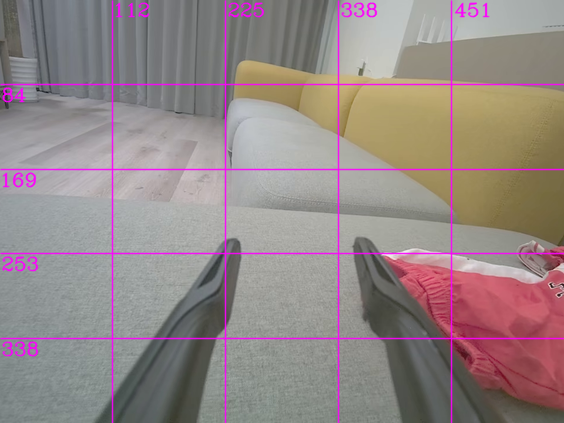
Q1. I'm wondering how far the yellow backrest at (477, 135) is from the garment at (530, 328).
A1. 72.0 centimetres

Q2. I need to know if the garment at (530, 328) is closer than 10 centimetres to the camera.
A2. no

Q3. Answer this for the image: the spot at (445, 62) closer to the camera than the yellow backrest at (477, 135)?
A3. no

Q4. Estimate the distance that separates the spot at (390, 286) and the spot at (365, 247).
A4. 2.0 centimetres

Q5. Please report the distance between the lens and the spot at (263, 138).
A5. 105.1 centimetres

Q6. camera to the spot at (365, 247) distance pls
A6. 9.8 centimetres

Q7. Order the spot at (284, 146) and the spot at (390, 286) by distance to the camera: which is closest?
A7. the spot at (390, 286)

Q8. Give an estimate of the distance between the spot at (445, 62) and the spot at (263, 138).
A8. 101.1 centimetres

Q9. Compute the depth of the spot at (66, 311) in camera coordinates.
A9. 20.4 centimetres

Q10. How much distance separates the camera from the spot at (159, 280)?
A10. 24.7 centimetres

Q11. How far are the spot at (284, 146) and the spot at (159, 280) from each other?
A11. 73.9 centimetres

